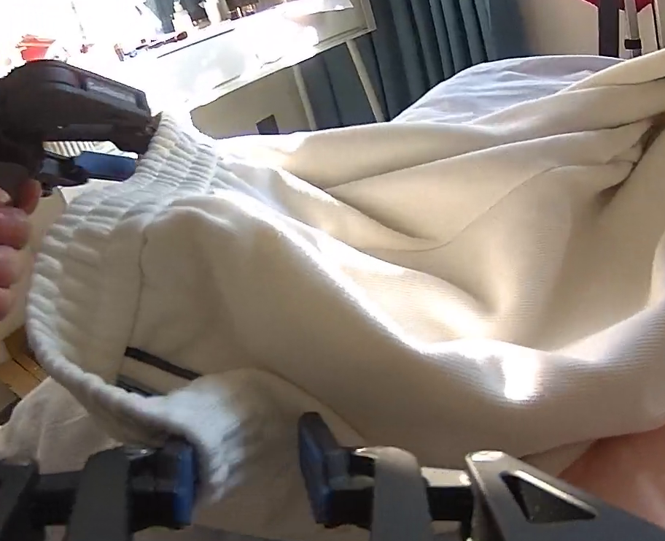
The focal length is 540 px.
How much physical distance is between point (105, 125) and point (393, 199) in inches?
6.27

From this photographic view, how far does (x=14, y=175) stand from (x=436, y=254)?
0.220 meters

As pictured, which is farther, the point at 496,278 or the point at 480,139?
the point at 480,139

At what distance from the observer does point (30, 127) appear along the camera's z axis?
229mm

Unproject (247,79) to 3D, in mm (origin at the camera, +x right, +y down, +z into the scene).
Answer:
(-197, -471, 1266)

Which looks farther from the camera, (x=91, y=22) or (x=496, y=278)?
(x=91, y=22)

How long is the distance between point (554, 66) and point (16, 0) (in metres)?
1.309

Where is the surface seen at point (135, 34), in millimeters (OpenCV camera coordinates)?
(-531, -673, 1355)

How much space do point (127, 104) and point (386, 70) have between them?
5.454ft

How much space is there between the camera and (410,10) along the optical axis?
1617mm

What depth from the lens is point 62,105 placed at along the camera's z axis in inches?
8.94

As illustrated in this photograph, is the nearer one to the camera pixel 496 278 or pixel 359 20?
pixel 496 278

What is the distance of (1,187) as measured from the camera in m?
0.234

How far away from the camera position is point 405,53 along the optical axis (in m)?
1.713

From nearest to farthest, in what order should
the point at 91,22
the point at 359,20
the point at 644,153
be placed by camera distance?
the point at 644,153, the point at 91,22, the point at 359,20

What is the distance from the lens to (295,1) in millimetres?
1366

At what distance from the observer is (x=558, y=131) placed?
0.299m

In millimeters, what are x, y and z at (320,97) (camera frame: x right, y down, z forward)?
(-32, -642, 1953)

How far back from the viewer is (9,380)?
112.9 centimetres

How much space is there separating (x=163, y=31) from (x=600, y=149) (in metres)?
1.478

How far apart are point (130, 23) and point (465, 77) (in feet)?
3.708

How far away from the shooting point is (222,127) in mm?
1706

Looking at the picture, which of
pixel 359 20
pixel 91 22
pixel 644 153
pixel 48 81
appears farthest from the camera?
pixel 359 20
